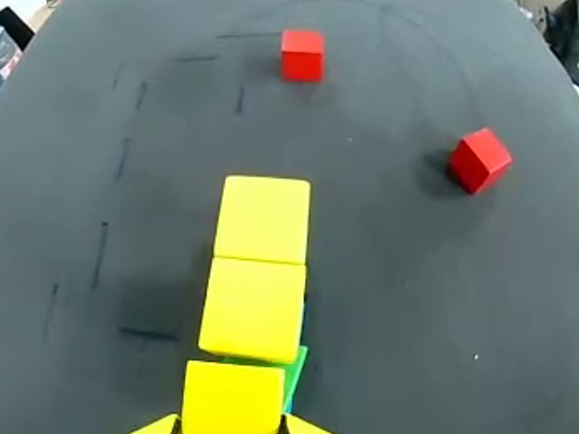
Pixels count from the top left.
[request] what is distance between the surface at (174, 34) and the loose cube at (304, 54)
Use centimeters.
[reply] 14.9 cm
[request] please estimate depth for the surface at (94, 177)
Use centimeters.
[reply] 23.2 cm
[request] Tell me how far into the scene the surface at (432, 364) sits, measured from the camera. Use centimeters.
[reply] 18.0 cm
